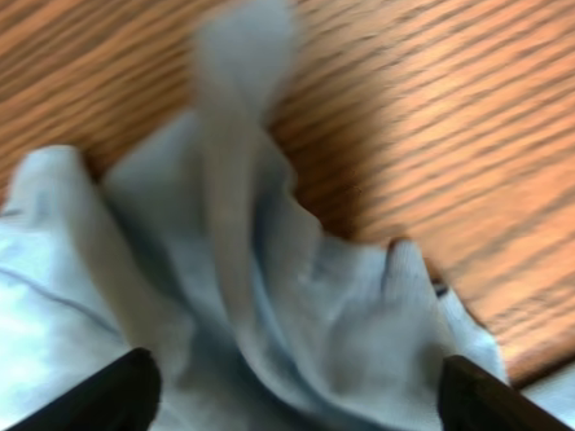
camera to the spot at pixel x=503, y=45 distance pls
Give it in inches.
That's 4.0 inches.
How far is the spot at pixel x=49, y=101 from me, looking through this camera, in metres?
0.113 metres.
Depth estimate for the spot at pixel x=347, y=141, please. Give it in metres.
About 0.110 metres from the camera.
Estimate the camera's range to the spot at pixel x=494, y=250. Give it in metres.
The depth is 0.115 metres.
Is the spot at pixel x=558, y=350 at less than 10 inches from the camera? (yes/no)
yes
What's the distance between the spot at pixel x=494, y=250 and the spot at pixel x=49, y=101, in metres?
Approximately 0.127 metres.
